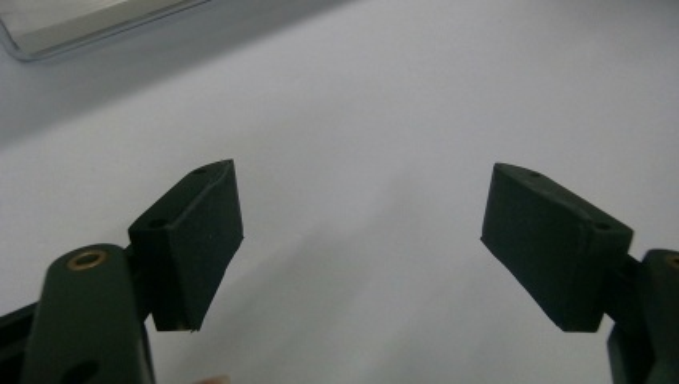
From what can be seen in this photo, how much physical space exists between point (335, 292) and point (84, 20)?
0.596ft

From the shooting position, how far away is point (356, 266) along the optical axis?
0.446 feet

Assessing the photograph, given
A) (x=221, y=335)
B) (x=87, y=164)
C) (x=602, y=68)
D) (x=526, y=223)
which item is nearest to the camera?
(x=526, y=223)

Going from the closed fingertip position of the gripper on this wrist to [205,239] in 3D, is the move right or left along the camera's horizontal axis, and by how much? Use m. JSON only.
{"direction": "left", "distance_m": 0.036}

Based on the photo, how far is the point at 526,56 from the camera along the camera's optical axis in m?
0.210

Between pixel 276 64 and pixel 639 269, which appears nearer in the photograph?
pixel 639 269

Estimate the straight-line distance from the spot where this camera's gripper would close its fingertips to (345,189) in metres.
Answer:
0.044

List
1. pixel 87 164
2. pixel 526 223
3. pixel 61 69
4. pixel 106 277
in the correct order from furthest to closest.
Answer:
pixel 61 69 > pixel 87 164 > pixel 526 223 > pixel 106 277

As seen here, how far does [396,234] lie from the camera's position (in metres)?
0.144

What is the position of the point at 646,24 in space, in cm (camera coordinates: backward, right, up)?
(-24.0, 21.2, 11.6)

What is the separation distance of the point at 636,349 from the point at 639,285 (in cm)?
1.2

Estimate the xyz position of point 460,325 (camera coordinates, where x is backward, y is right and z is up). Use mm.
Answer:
(-129, 45, -50)

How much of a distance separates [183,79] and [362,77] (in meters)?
0.092

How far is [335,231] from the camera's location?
14.2 centimetres

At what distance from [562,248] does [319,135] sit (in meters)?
0.113

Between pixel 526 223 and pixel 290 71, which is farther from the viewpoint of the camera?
pixel 290 71

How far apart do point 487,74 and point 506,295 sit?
0.413ft

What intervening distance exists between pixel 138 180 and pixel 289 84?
8.5 centimetres

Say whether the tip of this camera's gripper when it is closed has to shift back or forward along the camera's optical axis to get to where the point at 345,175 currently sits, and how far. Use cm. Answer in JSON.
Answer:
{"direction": "forward", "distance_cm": 4.8}

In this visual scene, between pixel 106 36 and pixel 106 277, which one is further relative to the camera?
pixel 106 36

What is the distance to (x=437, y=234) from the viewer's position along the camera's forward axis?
14.6 centimetres

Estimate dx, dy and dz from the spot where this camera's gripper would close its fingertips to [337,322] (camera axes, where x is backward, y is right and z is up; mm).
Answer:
(-17, -6, -52)

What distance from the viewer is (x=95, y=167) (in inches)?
5.74

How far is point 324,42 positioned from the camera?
19.7 centimetres

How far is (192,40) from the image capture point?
18.8 cm

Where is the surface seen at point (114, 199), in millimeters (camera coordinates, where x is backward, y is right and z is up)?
(-140, -91, -3)

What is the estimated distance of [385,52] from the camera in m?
0.199
